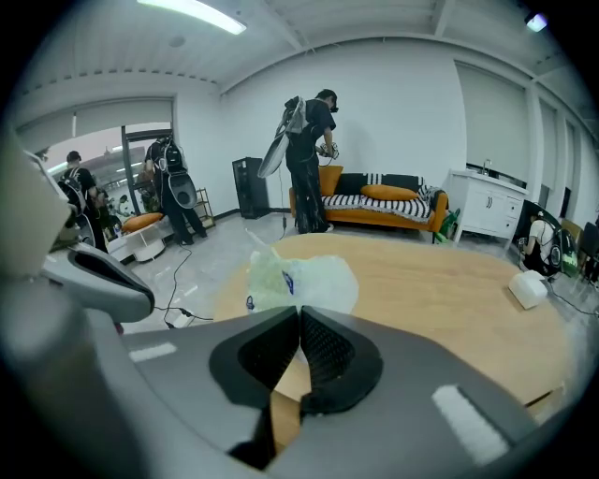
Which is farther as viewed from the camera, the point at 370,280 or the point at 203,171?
the point at 203,171

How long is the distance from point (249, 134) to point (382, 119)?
7.113 ft

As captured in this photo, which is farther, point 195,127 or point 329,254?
point 195,127

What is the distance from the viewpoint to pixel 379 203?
1.266m

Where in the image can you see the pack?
[304, 280]

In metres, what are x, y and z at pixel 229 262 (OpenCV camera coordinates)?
(-0.673, 0.231, 1.237)

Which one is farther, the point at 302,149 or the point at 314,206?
the point at 314,206

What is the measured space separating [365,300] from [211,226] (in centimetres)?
266.7

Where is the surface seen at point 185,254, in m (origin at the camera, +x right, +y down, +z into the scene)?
(-1.407, 0.208, 1.436)

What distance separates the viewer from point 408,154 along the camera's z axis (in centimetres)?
133.9

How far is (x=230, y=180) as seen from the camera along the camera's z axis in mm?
2770

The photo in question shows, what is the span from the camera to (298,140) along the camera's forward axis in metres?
1.075

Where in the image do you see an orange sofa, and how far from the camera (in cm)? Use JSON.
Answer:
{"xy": [384, 202], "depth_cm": 126.5}

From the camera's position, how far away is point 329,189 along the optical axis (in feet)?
5.582

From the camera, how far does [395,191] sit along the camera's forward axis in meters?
1.227

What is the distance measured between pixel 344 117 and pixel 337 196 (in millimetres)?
1122

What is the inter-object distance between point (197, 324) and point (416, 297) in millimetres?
1011

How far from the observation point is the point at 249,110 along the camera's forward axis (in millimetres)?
1941

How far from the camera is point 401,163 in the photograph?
1425 mm
